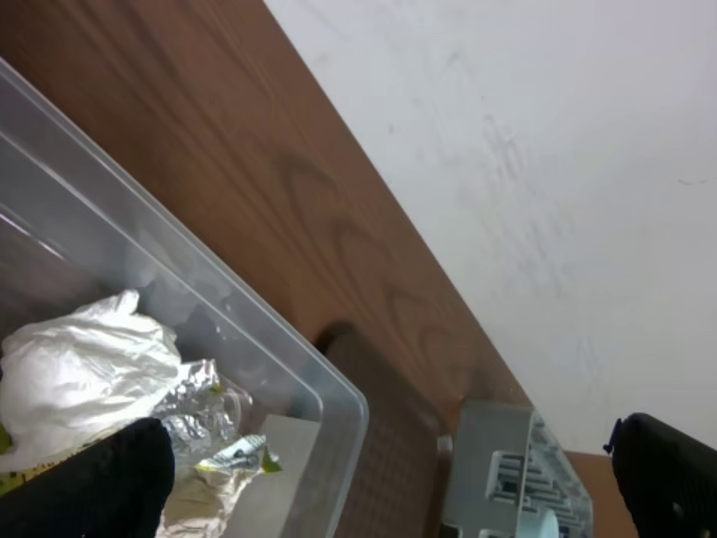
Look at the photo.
> From the camera, how far is the surface at 647,434? Answer in cm.
7.9cm.
> depth of the surface at 481,127
Answer in cm.
44.9cm.
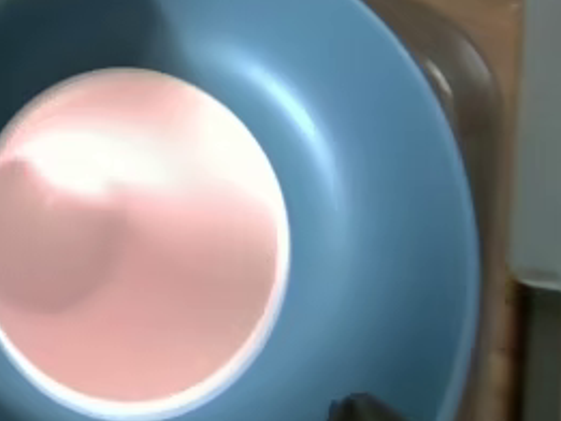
> From the camera, how far is the surface at 400,80? Answer in cm.
25.8cm.
> depth of the surface at 450,228
Answer in cm.
26.9cm.
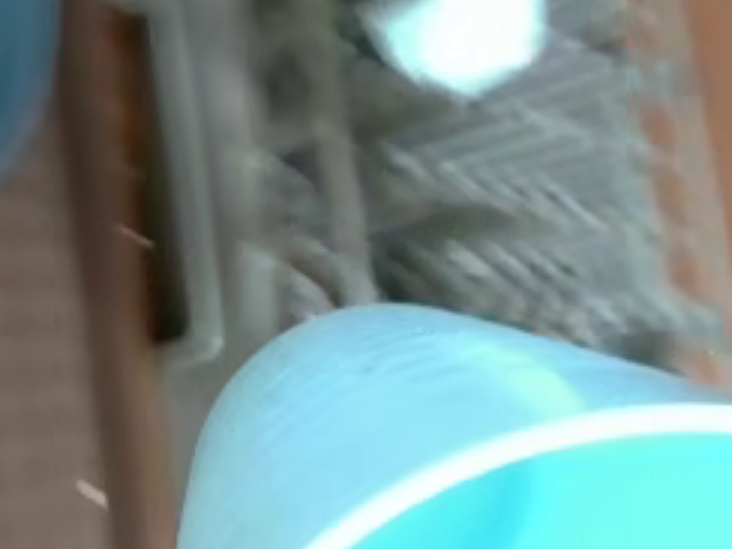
> From the camera, how far is the surface at 622,520? Answer in cm.
13.8cm.
> depth of the surface at 64,490
Answer in cm.
34.5cm.
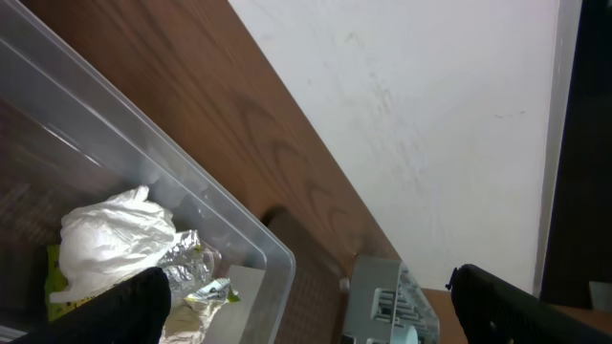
> From the camera, how far is the surface at 184,204? Answer in cm.
28.5cm.
> depth of the surface at 223,206
Answer in cm.
26.7cm.
